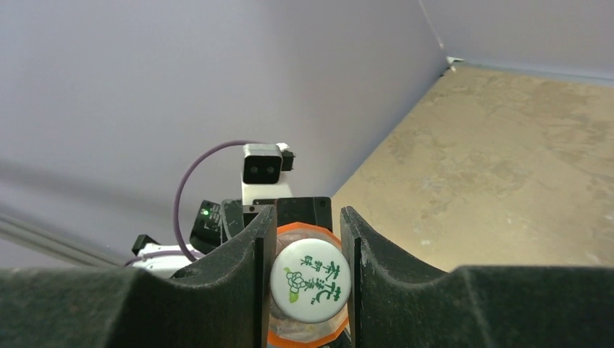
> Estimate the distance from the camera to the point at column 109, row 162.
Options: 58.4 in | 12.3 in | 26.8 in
26.8 in
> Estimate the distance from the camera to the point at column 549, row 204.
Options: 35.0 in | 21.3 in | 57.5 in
21.3 in
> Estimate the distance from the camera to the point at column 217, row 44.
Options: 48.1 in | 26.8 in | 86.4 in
26.8 in
